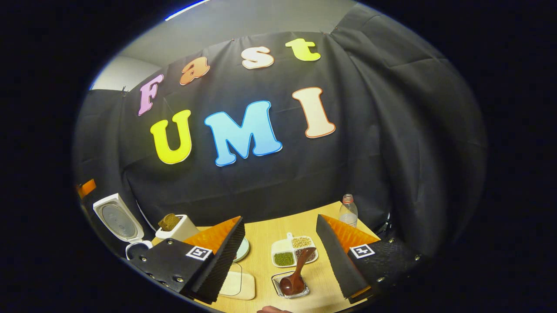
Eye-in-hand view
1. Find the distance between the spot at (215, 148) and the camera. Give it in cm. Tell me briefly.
Somewhere near 68.5 centimeters.
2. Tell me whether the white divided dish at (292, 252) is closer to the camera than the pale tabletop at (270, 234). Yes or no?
Yes
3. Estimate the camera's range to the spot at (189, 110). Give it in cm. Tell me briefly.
Roughly 64.2 centimeters.
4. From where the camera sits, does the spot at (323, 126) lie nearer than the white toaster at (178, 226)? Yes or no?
No
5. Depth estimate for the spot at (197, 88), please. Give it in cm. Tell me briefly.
63.1 centimeters or so.
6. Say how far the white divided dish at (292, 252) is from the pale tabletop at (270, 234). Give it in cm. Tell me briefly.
16.3 centimeters
